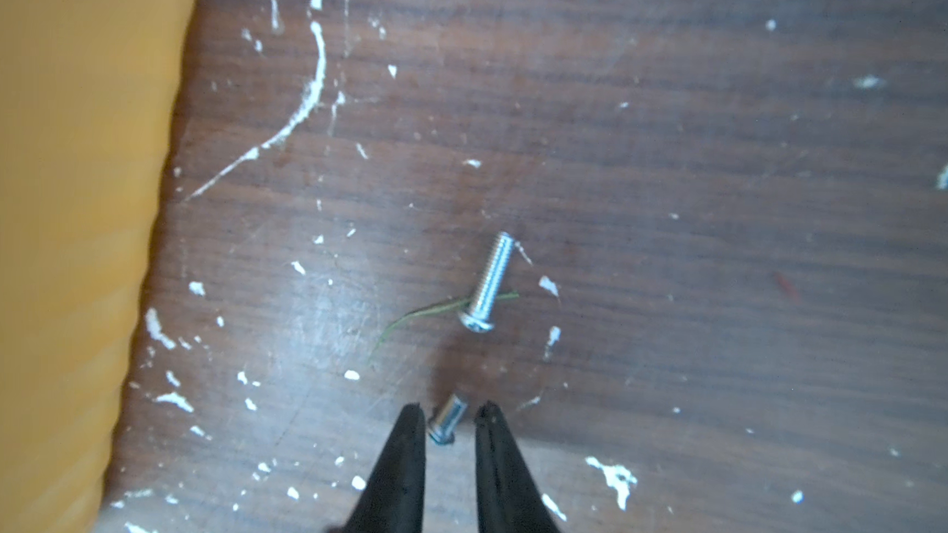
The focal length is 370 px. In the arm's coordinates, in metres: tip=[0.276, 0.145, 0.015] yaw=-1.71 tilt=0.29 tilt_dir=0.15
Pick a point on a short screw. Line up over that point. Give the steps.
Short screw: at (444, 422)
Going straight down, the gripper lands at: (447, 411)
Gap right in the picture ≈ -0.001 m
Gap up in the picture ≈ -0.003 m
Picture right, in the arm's axes = (cos(yaw), sin(yaw)) = (cos(-1.71), sin(-1.71)) = (-0.139, -0.990)
Picture up, in the arm's axes = (-sin(yaw), cos(yaw)) = (0.990, -0.139)
Move = gap right × picture right + gap up × picture up = -0.001 × (-0.139, -0.990) + (-0.003) × (0.990, -0.139) = (-0.003, 0.001) m
New position = tip + move = (0.276, 0.145) + (-0.003, 0.001) = (0.273, 0.146) m
Length of the move = √((-0.003)² + 0.001²) = 0.003 m
Lined up before moving (within 0.02 m)? 0.003 < 0.02, so yes
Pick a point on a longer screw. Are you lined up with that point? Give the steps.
Longer screw: at (488, 287)
Going straight down, the gripper lands at: (447, 411)
Gap right in the picture ≈ 0.010 m
Gap up in the picture ≈ 0.036 m
Picture right, in the arm's axes = (cos(yaw), sin(yaw)) = (cos(-1.71), sin(-1.71)) = (-0.139, -0.990)
Picture up, in the arm's axes = (-sin(yaw), cos(yaw)) = (0.990, -0.139)
Move = gap right × picture right + gap up × picture up = 0.010 × (-0.139, -0.990) + 0.036 × (0.990, -0.139) = (0.034, -0.015) m
New position = tip + move = (0.276, 0.145) + (0.034, -0.015) = (0.310, 0.130) m
Length of the move = √(0.034² + (-0.015)²) = 0.037 m
Lined up (within 0.02 m)? 0.037 ≥ 0.02, so no
